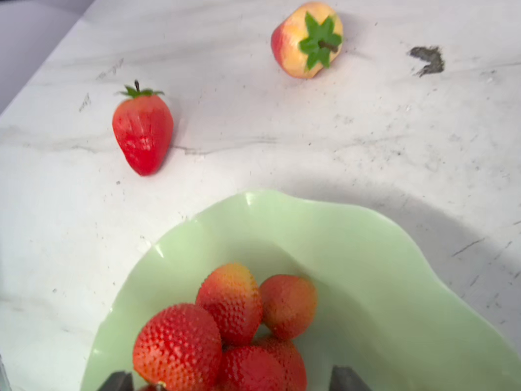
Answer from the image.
[request] Want the fruit bowl at pixel (439, 365) closer to the image centre? Push it from which side, left or right?
[reply] right
[request] To find the fruit bowl at pixel (439, 365) in a copy of this photo flipped top-to-bottom, should you look on the right or left?
[reply] right
